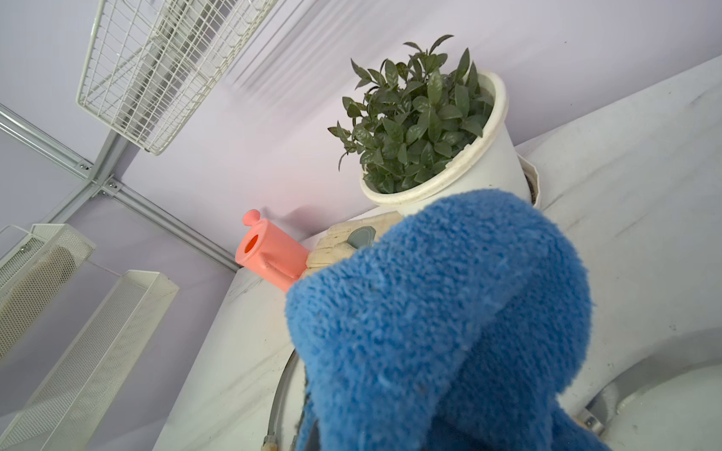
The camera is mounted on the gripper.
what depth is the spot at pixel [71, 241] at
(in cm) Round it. ~52 centimeters.
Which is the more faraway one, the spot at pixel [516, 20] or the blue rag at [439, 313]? The spot at pixel [516, 20].
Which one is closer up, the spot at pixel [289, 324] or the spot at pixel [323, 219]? The spot at pixel [289, 324].
